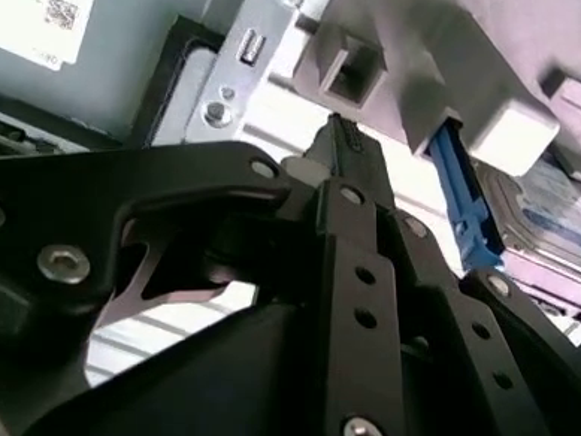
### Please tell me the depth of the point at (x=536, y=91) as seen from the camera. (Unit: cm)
35.9

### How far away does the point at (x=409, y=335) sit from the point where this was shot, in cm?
10.4

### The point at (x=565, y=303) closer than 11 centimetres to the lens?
No

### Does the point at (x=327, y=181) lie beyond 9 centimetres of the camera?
Yes

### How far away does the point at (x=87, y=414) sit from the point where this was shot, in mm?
63

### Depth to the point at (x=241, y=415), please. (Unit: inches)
2.8

